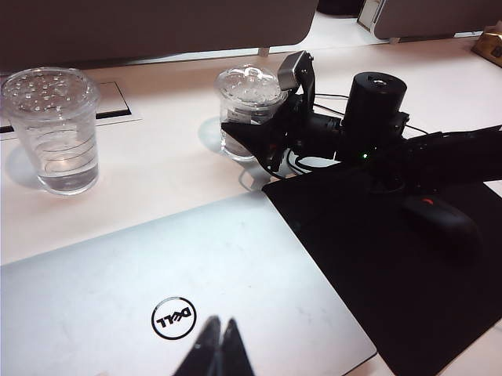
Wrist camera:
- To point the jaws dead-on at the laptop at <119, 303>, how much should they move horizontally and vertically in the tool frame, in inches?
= left 4.8; down 6.9
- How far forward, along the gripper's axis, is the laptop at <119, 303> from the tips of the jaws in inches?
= 6.8
